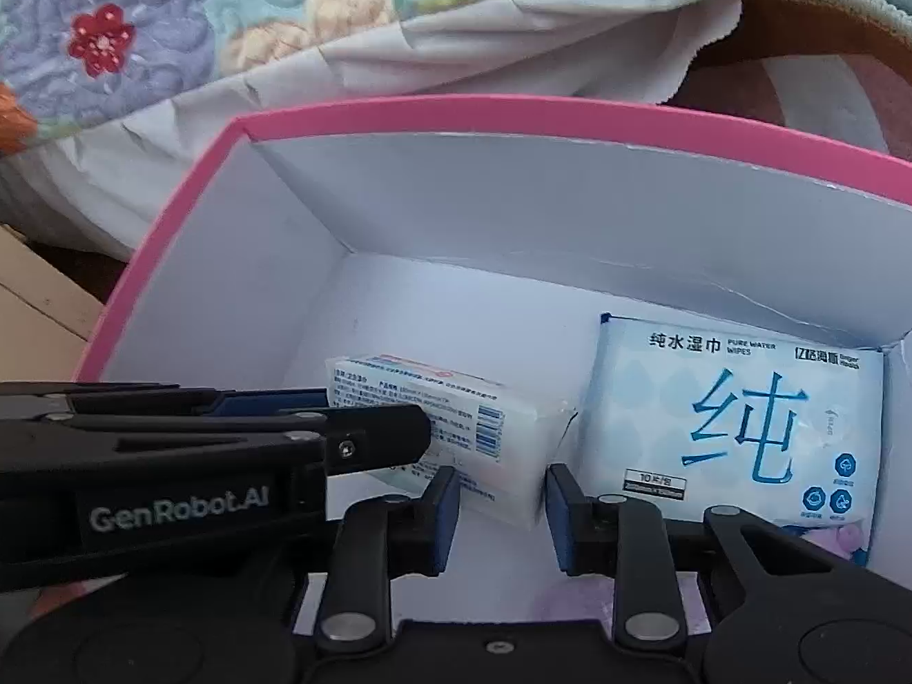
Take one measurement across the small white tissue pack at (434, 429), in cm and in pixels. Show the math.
Real size ≈ 3.4 cm
Opposite edges: (419, 476), (455, 371)
Apparent size = √((455 − 419)² + (476 − 371)²) = 111 px
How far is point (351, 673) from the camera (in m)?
0.049
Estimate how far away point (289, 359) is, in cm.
25.9
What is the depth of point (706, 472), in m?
0.166
